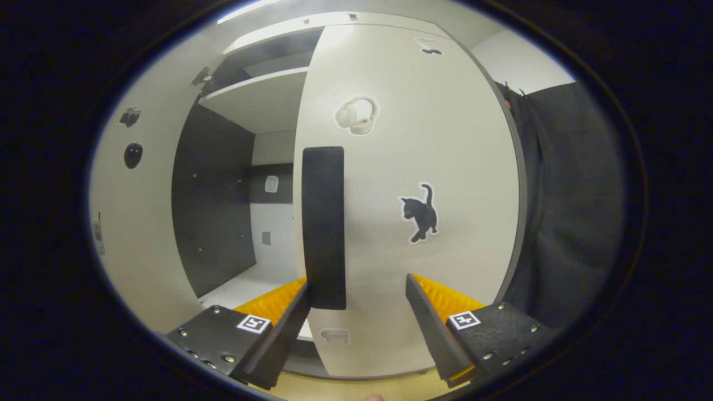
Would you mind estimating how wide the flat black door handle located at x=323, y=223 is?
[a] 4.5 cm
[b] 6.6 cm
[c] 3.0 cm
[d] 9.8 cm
c

